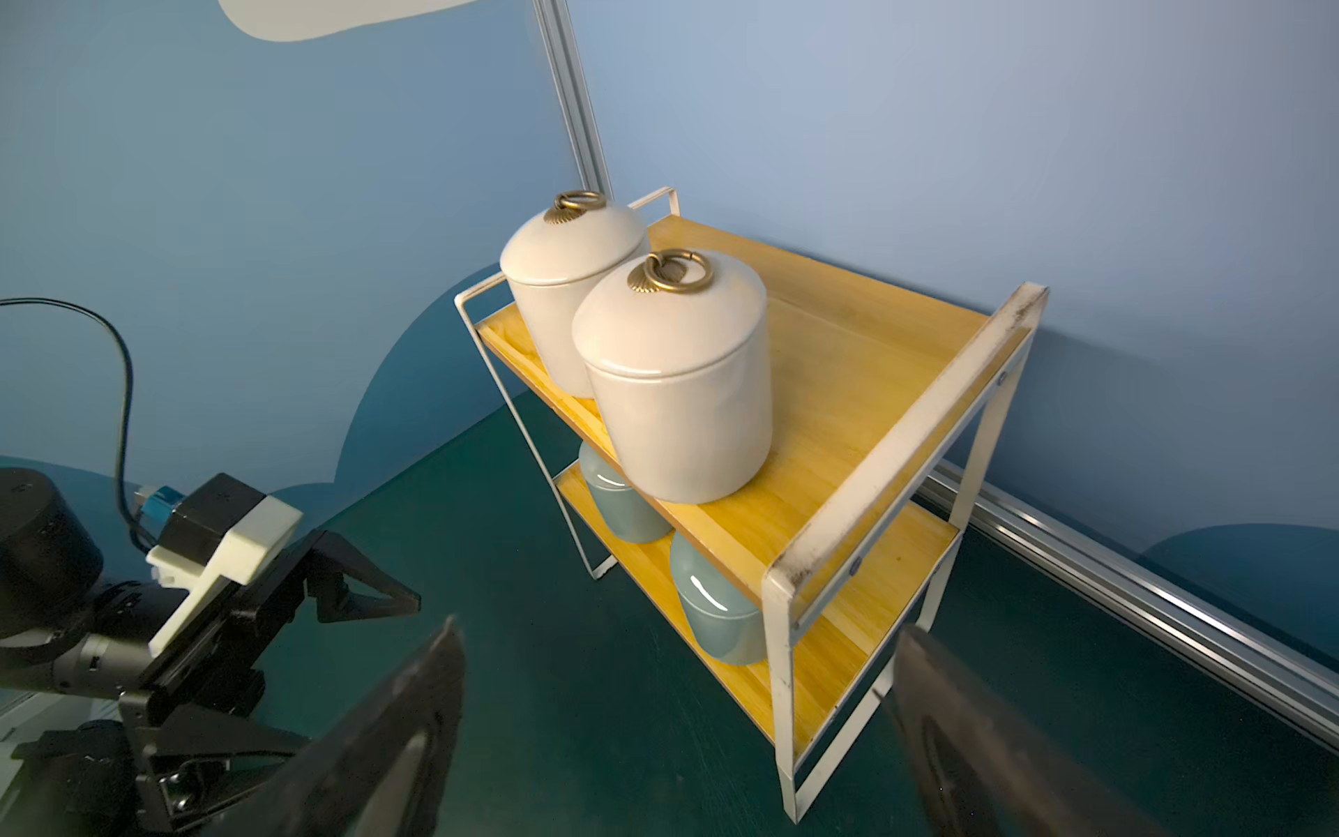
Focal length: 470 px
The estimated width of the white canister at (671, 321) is 66 millimetres.
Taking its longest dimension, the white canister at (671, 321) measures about 93 millimetres.
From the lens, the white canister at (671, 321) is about 157 millimetres away.
